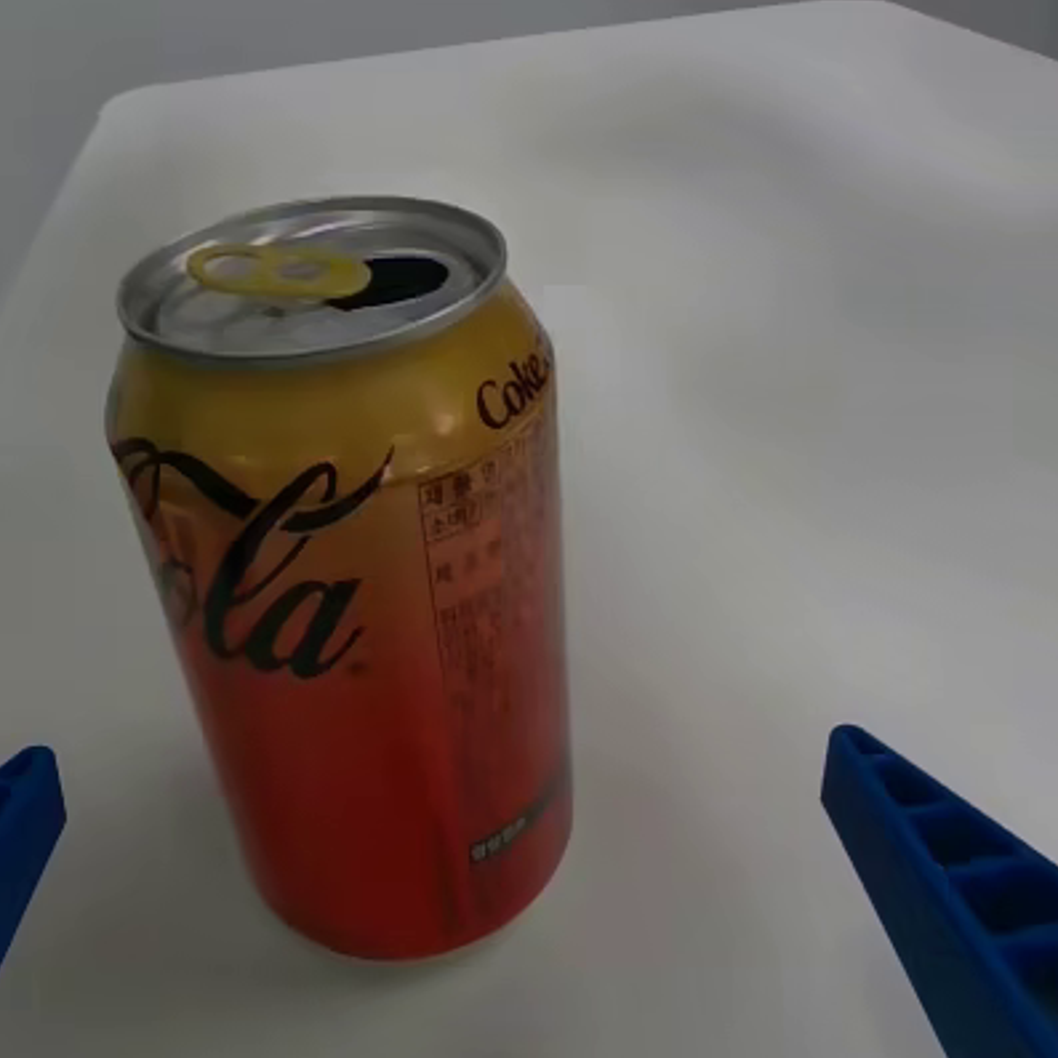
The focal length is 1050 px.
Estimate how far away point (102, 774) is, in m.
0.229
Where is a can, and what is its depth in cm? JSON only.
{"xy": [345, 489], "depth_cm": 12.9}
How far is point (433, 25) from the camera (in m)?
1.459
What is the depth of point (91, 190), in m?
0.600
